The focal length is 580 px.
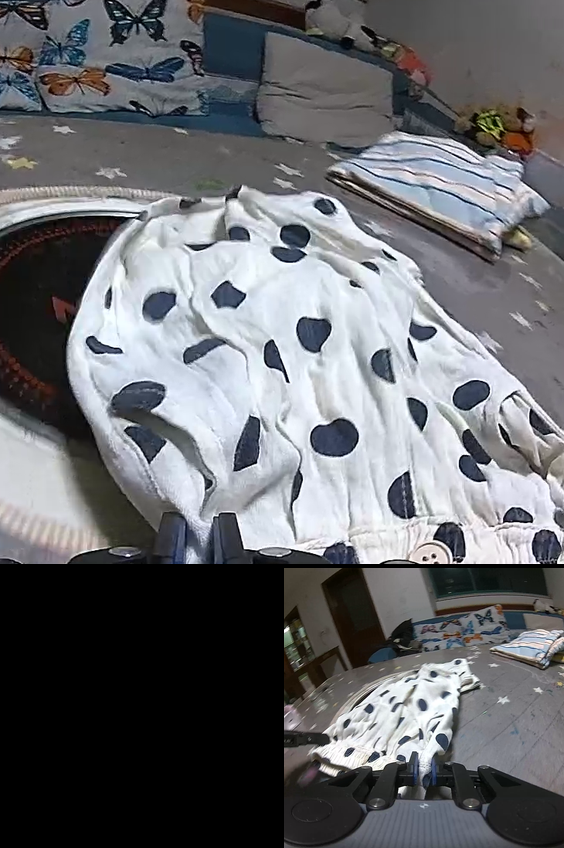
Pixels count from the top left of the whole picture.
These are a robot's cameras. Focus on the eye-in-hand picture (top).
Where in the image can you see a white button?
(431,553)

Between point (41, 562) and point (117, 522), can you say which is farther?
point (117, 522)

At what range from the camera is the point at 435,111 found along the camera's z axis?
241.4 cm

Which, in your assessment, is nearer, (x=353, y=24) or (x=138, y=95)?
(x=138, y=95)

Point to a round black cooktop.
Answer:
[16, 324]

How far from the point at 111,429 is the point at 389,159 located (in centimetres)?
51.9

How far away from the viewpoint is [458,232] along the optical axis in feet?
1.884

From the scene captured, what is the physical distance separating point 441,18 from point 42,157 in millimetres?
2627

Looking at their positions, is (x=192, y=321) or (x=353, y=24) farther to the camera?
(x=353, y=24)

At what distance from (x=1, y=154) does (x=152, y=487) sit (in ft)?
1.234

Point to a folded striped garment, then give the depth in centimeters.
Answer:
(434,193), 58.9 centimeters

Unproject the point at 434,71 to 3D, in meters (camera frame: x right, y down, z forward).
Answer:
(0.764, -1.049, 2.634)

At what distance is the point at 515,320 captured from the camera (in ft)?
1.530

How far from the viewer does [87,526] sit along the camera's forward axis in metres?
0.179

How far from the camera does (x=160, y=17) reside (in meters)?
1.854

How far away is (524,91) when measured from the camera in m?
2.172

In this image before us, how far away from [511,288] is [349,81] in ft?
6.334

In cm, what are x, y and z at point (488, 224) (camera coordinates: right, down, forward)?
(22.0, -6.7, 58.6)

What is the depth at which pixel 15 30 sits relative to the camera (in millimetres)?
1625

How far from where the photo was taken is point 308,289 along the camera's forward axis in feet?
0.880
